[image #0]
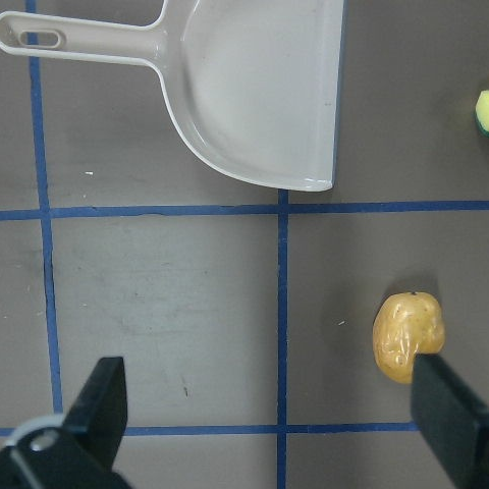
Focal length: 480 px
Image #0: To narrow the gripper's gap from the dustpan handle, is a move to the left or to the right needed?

left

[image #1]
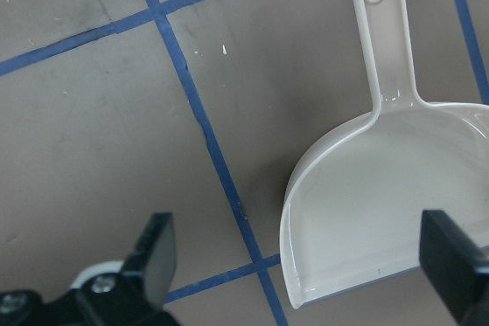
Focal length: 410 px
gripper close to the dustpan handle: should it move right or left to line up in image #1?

right

